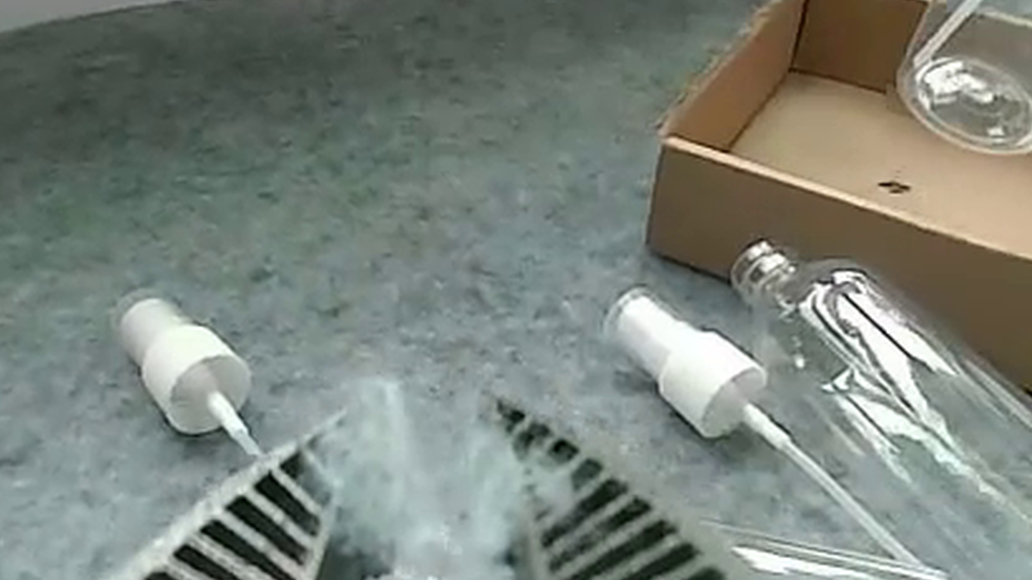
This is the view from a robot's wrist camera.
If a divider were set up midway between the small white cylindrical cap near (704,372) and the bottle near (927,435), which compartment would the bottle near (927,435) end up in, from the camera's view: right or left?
right
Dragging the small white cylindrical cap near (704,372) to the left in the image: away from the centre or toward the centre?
toward the centre
